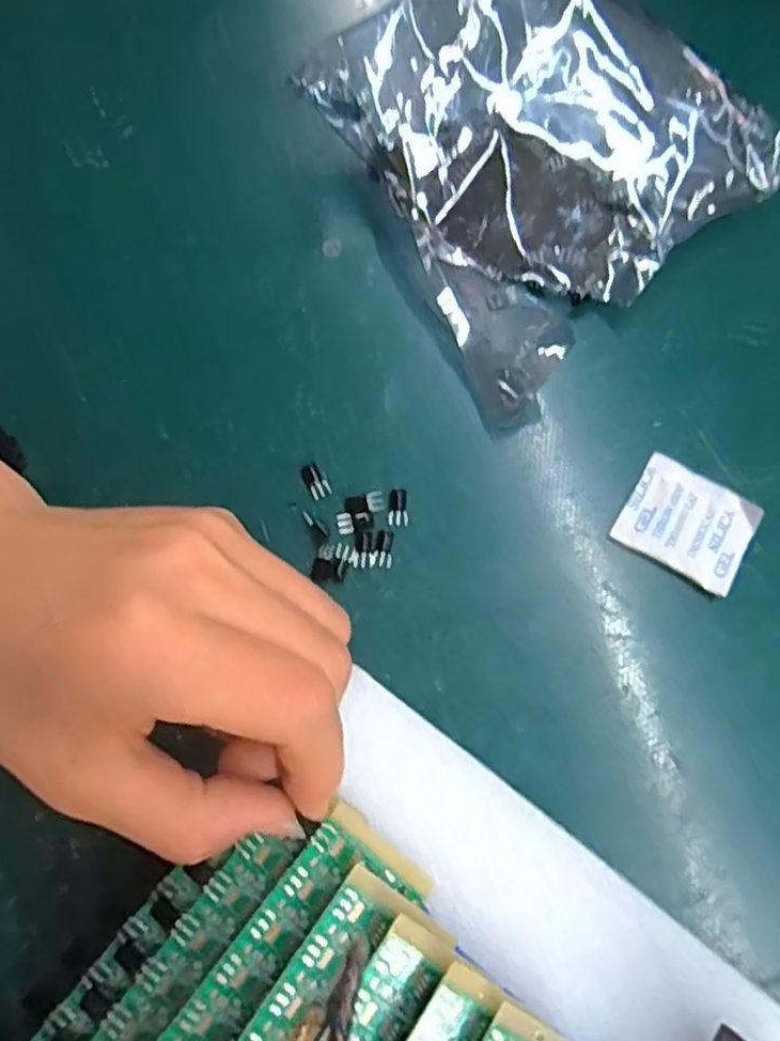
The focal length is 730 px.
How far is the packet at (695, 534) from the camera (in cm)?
24.0
